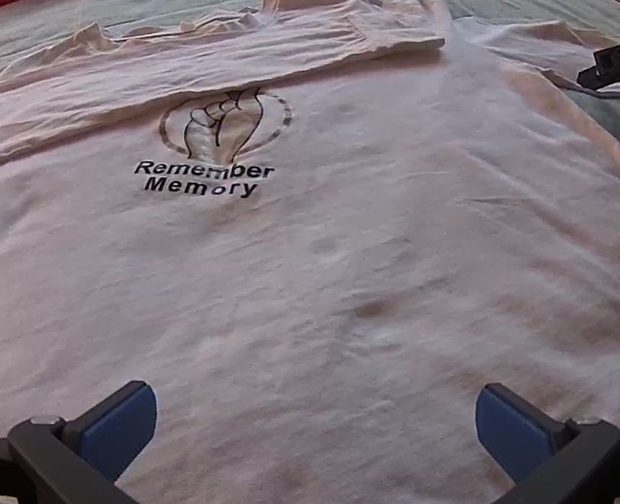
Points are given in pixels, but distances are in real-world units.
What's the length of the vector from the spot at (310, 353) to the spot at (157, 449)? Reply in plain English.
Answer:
The vector from the spot at (310, 353) to the spot at (157, 449) has a length of 64 millimetres.
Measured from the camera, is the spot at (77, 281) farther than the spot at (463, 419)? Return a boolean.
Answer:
true
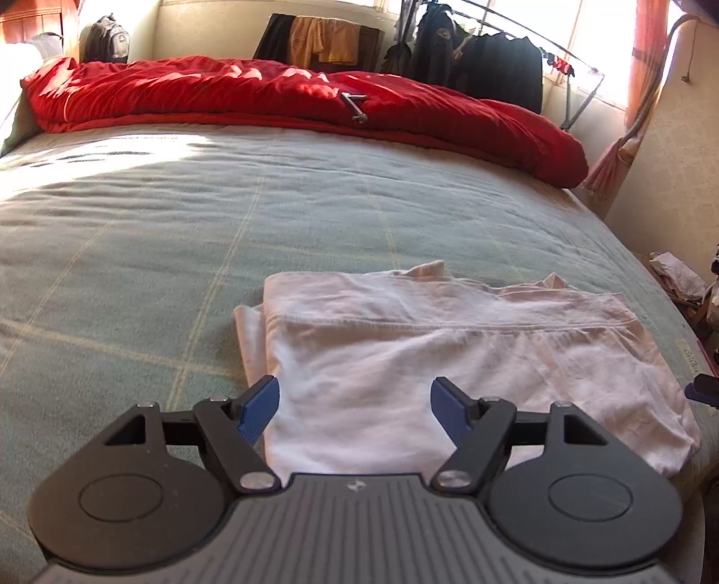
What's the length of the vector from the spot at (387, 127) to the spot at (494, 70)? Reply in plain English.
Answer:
The vector from the spot at (387, 127) to the spot at (494, 70) has a length of 1540 millimetres.
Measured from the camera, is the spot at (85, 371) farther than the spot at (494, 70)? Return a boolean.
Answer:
false
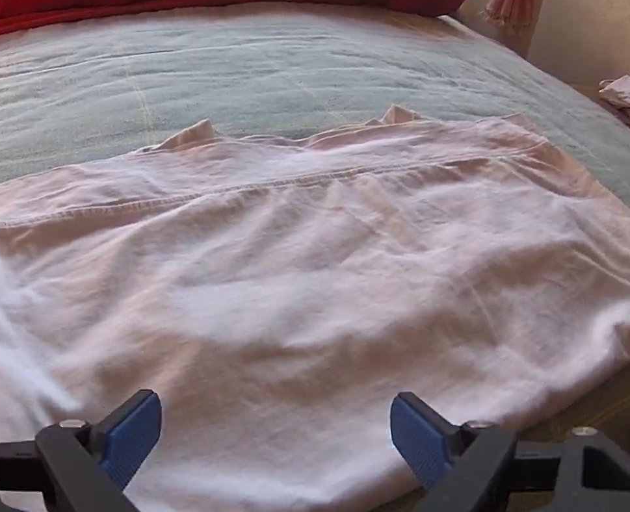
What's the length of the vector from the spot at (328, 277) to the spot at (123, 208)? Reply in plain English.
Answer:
The vector from the spot at (328, 277) to the spot at (123, 208) has a length of 121 millimetres.
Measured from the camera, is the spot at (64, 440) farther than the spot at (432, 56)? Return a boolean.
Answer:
false
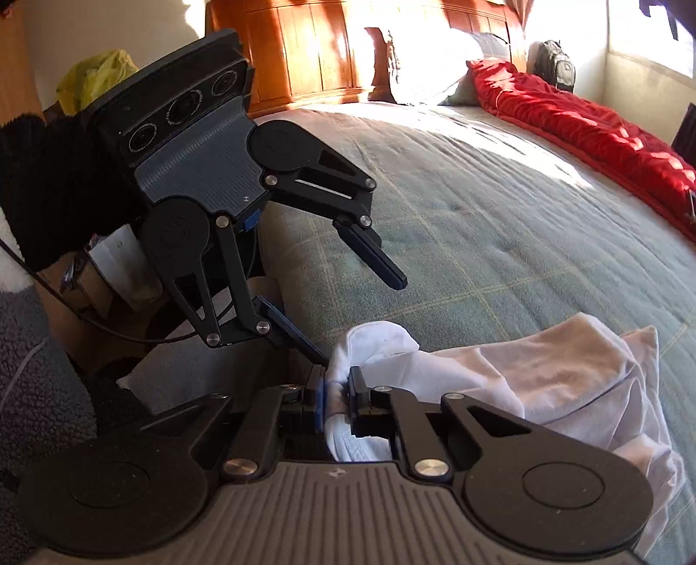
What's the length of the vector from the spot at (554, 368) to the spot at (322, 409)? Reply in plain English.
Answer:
The vector from the spot at (554, 368) to the spot at (322, 409) has a length of 171 millimetres.
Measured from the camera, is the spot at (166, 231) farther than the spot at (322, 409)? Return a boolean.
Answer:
true
